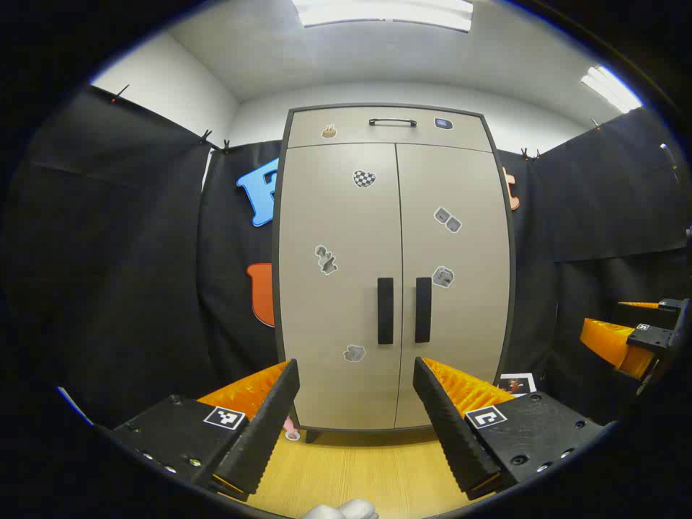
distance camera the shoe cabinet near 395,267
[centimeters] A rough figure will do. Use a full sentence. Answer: The distance between the lens and the shoe cabinet near 395,267 is 43 cm.
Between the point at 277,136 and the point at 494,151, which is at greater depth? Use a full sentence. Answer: Between the point at 277,136 and the point at 494,151, the greater distance from the camera belongs to the point at 277,136.
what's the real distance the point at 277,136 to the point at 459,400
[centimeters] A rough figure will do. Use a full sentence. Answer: The direct distance between the point at 277,136 and the point at 459,400 works out to 177 cm.
